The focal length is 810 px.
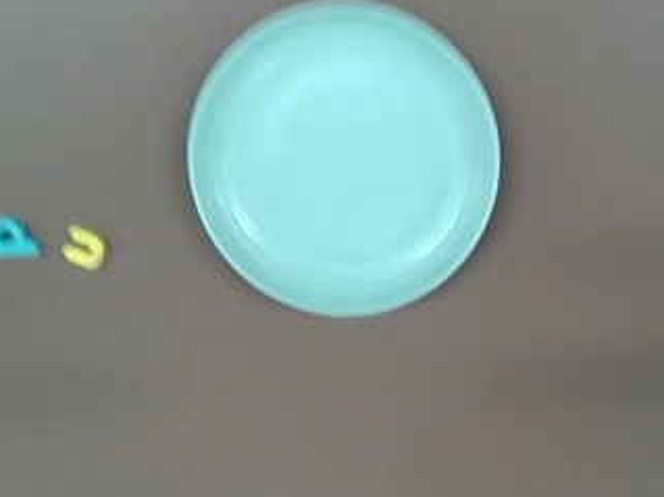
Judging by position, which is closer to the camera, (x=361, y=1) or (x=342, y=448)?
(x=361, y=1)

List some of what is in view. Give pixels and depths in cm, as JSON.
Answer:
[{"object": "green plate", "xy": [344, 157], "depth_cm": 53.5}]

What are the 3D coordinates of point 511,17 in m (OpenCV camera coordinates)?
(0.115, -0.147, 0.511)

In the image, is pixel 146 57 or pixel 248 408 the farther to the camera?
pixel 248 408

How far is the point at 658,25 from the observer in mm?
503

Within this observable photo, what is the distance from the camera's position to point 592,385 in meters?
0.559

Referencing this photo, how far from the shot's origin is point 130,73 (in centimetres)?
54.3

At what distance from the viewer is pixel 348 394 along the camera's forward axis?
1.901 feet

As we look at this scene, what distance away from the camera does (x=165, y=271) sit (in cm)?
57.1

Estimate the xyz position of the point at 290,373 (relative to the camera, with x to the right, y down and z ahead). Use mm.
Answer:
(-29, 90, 580)

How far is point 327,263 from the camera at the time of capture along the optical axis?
550 mm

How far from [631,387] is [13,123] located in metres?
0.463

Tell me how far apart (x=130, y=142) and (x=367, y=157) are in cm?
15.9

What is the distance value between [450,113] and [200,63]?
0.165m

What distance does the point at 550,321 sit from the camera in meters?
0.552

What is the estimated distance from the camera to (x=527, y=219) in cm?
53.8

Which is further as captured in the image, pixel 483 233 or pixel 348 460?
pixel 348 460

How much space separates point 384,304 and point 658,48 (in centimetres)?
24.4
